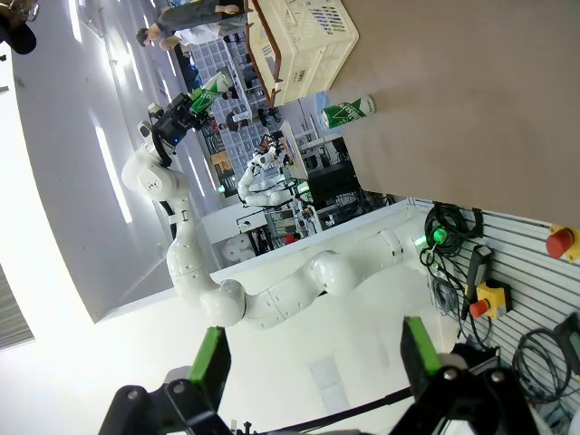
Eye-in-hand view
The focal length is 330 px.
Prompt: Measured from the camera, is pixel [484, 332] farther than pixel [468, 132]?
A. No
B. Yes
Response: B.

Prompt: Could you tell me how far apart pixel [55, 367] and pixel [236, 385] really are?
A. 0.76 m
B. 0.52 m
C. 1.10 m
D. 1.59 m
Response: C.

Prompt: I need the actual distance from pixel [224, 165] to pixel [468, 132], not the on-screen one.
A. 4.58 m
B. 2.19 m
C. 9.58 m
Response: A.

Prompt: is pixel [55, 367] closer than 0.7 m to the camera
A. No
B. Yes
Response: A.

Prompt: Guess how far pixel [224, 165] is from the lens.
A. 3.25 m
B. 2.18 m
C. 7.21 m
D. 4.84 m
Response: D.

